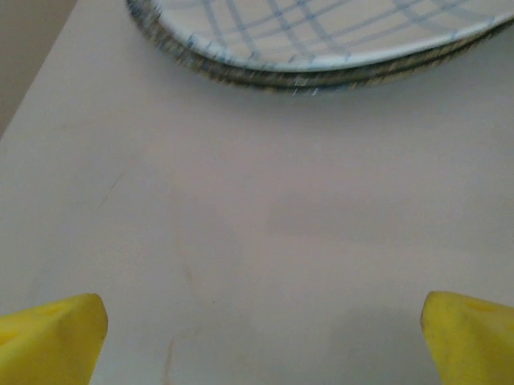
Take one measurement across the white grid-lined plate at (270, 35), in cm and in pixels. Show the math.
True size ≈ 13.3 cm
Opposite edges: (175, 35), (468, 35)
Size in the image = 468 - 175 = 293 px
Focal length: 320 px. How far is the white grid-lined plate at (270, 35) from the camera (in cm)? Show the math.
Depth = focal length * true size / size in the image = 320 * 13.3 / 293 = 14.5 cm
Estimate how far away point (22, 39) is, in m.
0.32
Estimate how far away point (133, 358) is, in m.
0.14
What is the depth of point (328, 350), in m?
0.12
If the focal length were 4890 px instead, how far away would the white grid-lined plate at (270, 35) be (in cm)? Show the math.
Depth = focal length * true size / size in the image = 4890 * 13.3 / 293 = 222.0 cm
